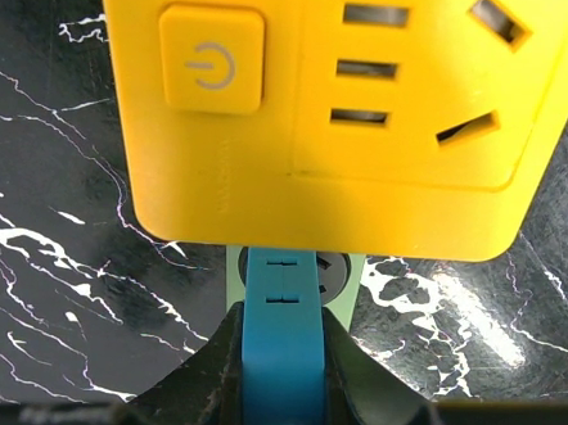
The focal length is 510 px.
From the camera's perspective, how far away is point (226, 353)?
104mm

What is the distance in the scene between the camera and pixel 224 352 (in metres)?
0.105

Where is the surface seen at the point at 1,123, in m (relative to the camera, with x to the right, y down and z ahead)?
(-0.096, -0.030, 0.174)

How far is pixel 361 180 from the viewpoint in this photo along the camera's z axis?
0.233 ft

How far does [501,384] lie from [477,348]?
33 mm

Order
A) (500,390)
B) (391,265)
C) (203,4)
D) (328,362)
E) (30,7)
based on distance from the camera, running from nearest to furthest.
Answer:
(203,4), (328,362), (30,7), (391,265), (500,390)

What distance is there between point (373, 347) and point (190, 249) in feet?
0.317

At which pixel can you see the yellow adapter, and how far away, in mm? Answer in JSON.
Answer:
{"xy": [350, 81], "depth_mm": 63}

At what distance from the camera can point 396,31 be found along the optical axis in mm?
60

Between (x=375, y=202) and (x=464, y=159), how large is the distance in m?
0.013

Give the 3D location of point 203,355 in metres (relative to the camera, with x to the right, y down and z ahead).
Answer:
(-0.017, 0.030, 0.103)

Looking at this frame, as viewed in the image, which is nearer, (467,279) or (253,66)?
(253,66)

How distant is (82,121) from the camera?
6.74 inches

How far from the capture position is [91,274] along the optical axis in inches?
8.36

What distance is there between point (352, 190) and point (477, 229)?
0.79 inches

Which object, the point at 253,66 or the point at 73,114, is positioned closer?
the point at 253,66

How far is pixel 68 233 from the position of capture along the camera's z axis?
0.656 feet

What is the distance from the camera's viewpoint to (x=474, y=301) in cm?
20.9
